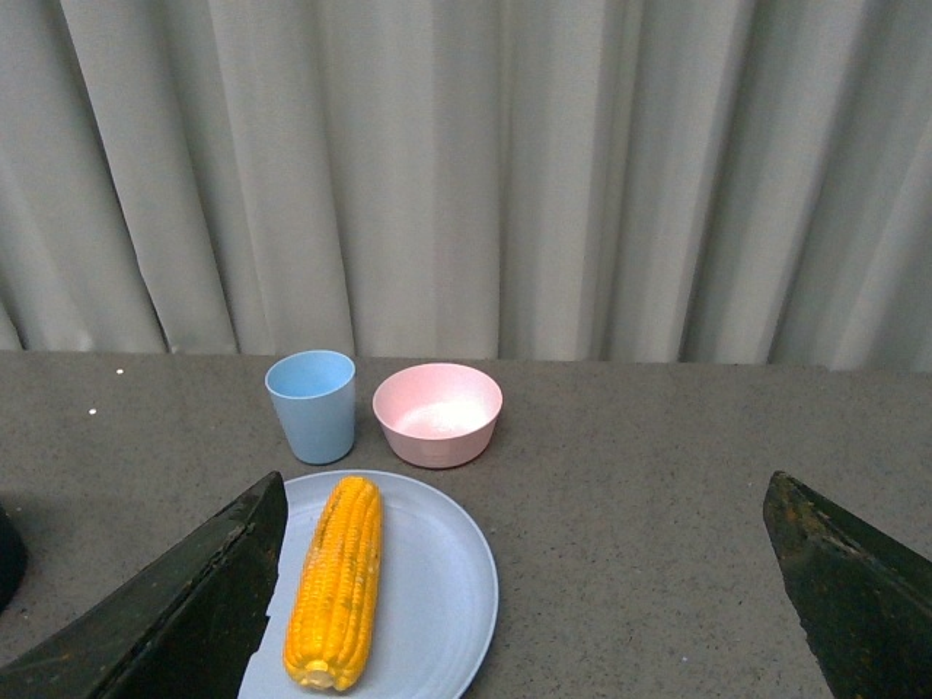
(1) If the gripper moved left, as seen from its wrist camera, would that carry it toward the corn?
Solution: Yes
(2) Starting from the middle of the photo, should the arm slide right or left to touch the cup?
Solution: Left
